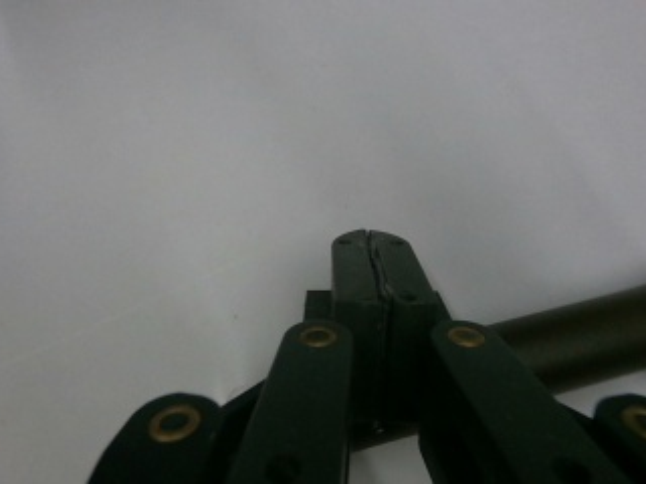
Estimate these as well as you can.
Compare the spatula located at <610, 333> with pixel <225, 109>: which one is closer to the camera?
spatula located at <610, 333>
